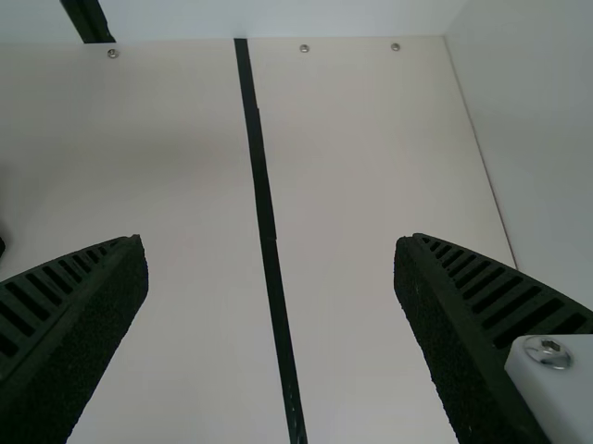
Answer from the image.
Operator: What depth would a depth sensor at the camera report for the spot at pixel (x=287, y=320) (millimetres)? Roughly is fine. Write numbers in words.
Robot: four hundred four millimetres
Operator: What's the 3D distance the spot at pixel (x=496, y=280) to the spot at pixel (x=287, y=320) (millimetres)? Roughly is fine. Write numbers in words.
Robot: three hundred thirty-nine millimetres
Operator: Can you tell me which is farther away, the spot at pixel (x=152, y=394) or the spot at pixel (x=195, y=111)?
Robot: the spot at pixel (x=195, y=111)
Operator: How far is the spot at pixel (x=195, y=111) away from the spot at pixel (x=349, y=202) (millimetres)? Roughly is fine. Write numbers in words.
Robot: two hundred twenty-seven millimetres
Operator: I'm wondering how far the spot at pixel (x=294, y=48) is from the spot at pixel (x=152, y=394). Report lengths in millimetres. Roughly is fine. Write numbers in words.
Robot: four hundred sixty-eight millimetres
